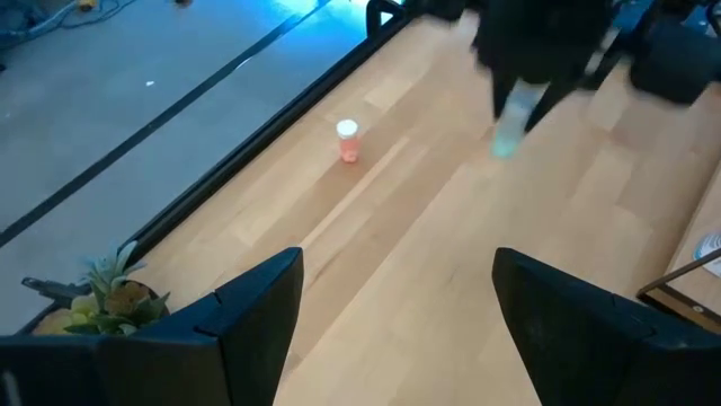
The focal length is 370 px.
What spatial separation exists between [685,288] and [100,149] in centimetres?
214.3

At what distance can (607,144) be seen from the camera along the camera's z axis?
50.4 cm

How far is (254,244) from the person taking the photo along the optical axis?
45.3 centimetres

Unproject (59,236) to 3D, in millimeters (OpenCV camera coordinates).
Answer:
(-1264, 123, 1496)

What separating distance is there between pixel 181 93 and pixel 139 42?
0.613 m

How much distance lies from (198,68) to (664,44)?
2234mm

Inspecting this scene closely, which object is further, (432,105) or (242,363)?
(432,105)

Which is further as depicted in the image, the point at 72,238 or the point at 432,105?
the point at 72,238

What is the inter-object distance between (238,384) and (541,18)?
0.221 m

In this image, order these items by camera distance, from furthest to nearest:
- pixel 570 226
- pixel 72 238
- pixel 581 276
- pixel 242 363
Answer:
1. pixel 72 238
2. pixel 570 226
3. pixel 581 276
4. pixel 242 363

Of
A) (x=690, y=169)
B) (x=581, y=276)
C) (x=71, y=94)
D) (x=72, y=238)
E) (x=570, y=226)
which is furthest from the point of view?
(x=71, y=94)

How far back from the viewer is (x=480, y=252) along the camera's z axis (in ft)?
1.420

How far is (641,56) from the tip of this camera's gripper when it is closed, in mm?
217

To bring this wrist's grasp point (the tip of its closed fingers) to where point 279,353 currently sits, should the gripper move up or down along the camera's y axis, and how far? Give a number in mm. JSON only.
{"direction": "down", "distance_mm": 17}

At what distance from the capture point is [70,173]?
65.89 inches

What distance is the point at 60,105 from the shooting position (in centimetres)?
192.8

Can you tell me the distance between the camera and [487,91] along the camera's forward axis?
56.9cm

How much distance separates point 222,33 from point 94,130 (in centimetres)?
91.6

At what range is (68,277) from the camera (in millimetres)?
1395

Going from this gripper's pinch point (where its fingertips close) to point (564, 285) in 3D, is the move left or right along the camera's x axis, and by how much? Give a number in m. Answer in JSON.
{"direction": "right", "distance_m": 0.034}

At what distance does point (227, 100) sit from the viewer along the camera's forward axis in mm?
1872

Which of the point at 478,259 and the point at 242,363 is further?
the point at 478,259

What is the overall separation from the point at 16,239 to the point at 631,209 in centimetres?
206.9

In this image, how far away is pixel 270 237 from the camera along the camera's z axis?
457mm

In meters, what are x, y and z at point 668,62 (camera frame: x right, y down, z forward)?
(0.176, -0.083, 0.208)

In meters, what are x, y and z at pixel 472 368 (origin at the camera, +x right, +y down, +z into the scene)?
(0.111, 0.164, 0.368)

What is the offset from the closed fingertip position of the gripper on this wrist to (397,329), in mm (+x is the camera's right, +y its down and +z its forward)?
(26, 113, 282)
